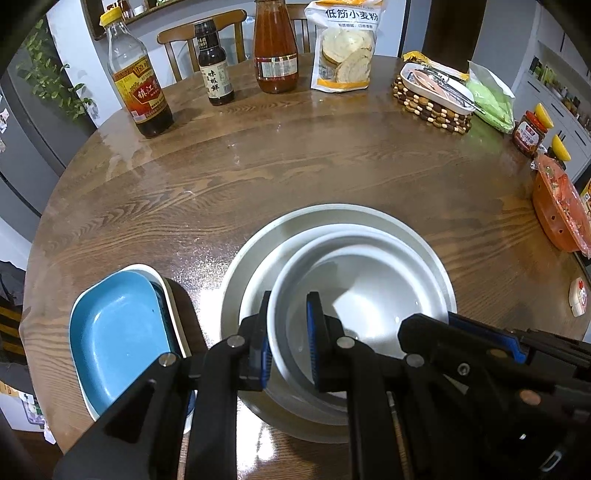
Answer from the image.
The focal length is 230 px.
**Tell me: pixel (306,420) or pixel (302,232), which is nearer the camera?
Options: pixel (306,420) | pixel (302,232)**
pixel (306,420)

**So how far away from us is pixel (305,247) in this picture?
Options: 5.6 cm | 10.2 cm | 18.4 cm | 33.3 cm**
10.2 cm

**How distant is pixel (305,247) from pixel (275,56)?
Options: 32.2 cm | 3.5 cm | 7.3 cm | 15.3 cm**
32.2 cm

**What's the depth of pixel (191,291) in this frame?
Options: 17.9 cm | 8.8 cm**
17.9 cm

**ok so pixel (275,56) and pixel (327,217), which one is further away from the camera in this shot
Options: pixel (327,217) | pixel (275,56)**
pixel (275,56)

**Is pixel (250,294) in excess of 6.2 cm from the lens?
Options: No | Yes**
Yes

